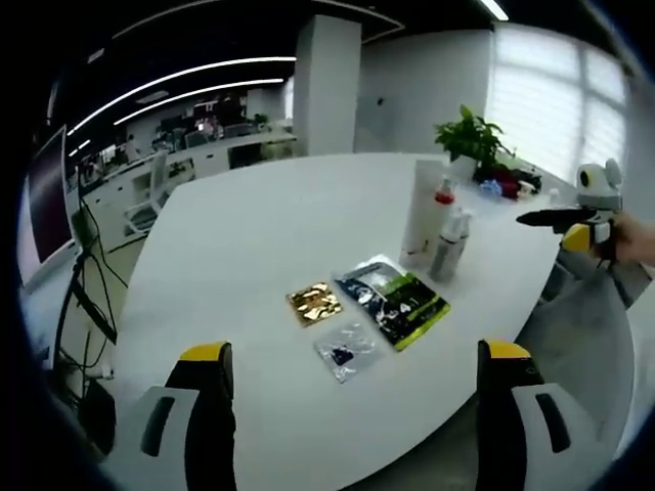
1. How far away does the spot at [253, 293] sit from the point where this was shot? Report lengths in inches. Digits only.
12.1
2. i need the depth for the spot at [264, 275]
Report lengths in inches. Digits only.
13.3
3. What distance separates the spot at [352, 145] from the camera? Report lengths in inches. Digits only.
113.6
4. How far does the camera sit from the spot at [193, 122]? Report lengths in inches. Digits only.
118.5
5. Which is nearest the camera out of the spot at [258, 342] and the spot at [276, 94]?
spot at [258, 342]
